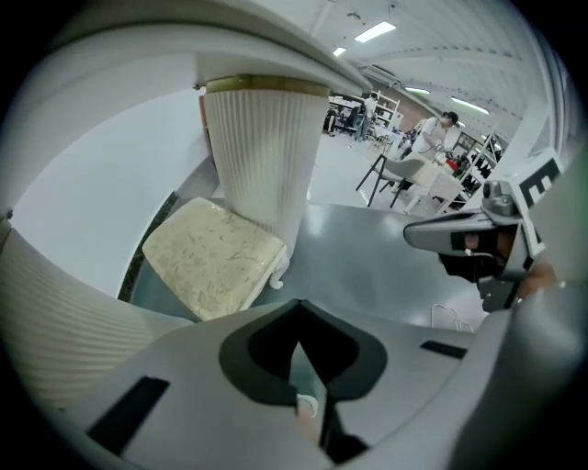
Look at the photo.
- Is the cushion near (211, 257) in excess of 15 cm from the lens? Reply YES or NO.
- YES
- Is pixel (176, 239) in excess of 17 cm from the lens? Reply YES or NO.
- YES
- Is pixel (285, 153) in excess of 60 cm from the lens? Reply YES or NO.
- NO
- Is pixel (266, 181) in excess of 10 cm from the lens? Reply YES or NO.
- YES
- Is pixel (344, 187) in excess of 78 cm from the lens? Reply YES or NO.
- YES
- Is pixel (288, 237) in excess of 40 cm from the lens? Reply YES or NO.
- YES
